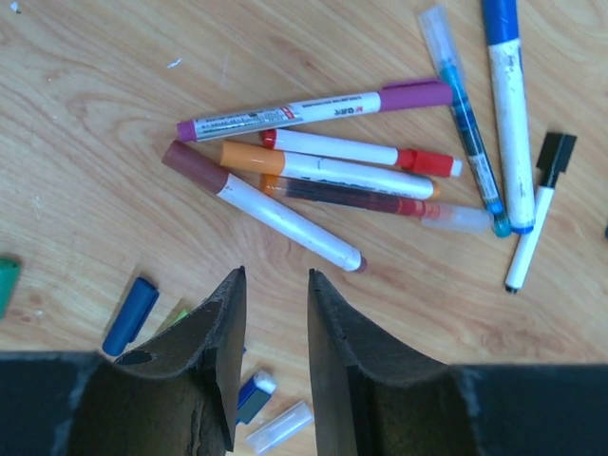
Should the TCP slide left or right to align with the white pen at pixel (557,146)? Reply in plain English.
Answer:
Going by the photo, right.
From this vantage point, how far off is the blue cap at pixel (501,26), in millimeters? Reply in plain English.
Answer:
Depth: 209 mm.
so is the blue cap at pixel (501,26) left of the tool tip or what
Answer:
no
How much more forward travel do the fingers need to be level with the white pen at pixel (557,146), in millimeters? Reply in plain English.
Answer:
Approx. 112 mm.
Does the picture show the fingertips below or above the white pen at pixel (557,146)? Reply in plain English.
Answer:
The fingertips appear below the white pen at pixel (557,146) in the picture.
